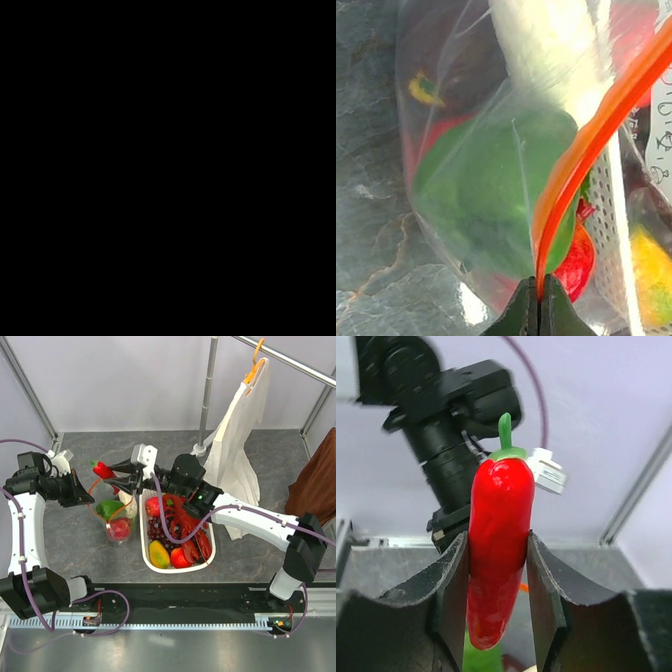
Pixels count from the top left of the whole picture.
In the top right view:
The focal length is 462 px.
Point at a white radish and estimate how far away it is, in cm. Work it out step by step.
Location: (536, 18)
Endpoints: (502, 50), (591, 21)
Size in pixels = √((591 − 502)² + (50 − 21)²) = 94 px
Actual size ≈ 4.9 cm
Distance from the camera = focal length × actual size / size in pixels = 462 × 4.9 / 94 = 24.1 cm
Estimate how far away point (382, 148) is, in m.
0.318
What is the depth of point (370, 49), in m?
0.299
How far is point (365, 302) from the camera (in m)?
0.338
